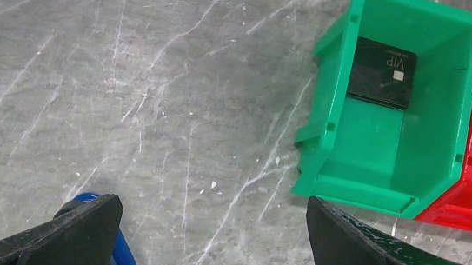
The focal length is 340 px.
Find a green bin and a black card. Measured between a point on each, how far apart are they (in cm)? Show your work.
Green bin: pixel (370, 155), depth ≈ 34.7 cm
Black card: pixel (382, 73), depth ≈ 34.2 cm
Offset in the image plane ≈ 8.4 cm
Depth offset = 34.7 − 34.2 = 0.5 cm
Straight-line distance = √(offset in the image plane² + depth offset²) = √(8.4² + 0.5²) = 8.4 cm
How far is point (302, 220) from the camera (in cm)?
33.8
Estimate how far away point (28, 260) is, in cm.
8.4
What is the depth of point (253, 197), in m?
0.333
